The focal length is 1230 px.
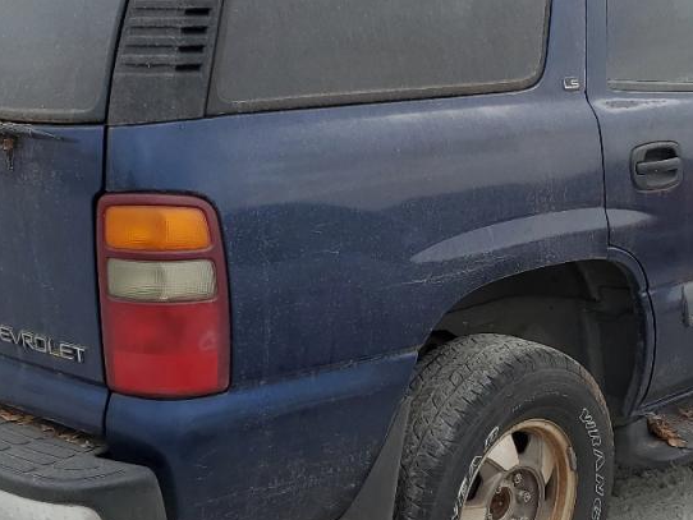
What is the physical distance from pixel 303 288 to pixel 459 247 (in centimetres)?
45

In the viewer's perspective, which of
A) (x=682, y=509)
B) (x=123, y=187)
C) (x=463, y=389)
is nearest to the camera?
(x=123, y=187)

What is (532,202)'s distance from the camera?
2.95 m

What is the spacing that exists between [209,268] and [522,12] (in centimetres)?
116

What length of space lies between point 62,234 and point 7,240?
0.58 ft

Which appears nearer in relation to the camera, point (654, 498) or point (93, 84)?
point (93, 84)

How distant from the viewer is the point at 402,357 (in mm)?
2736

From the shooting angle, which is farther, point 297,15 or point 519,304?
point 519,304

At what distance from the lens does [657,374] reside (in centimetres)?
341

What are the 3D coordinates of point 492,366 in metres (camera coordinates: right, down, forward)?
(0.35, 0.26, 2.93)

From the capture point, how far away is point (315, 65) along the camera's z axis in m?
2.63

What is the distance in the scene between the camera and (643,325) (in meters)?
3.33

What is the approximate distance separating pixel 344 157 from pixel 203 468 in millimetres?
702

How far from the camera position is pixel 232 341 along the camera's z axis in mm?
2438

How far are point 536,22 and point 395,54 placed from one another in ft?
1.63

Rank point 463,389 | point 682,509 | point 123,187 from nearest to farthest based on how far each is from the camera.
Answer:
point 123,187, point 463,389, point 682,509

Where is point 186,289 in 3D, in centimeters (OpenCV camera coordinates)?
(-31, 6, 238)

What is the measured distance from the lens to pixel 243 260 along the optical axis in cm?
243

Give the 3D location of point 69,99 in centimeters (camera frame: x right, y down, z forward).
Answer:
(-54, -31, 246)

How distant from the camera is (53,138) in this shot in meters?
2.46

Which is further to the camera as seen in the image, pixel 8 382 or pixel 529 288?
pixel 529 288

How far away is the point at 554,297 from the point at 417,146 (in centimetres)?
82

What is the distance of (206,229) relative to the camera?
7.83 feet
